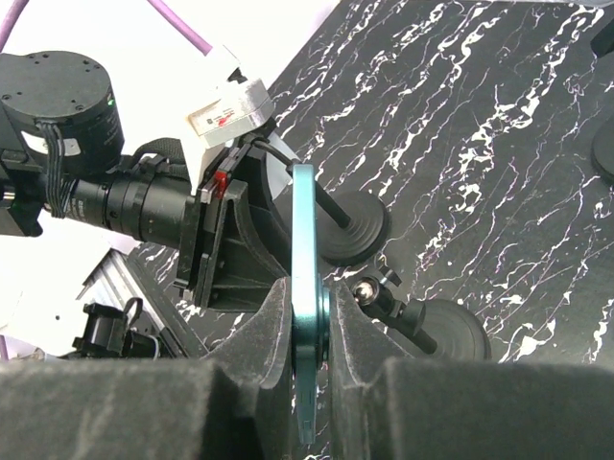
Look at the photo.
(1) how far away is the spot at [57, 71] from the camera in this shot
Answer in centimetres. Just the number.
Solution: 24.2
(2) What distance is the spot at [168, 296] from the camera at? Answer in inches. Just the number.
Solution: 28.7
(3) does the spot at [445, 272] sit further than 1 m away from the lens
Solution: No.
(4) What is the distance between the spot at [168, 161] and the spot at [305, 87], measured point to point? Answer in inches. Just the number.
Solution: 22.3
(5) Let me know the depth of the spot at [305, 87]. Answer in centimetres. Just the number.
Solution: 81.0
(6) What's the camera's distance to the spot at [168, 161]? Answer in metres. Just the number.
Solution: 0.301
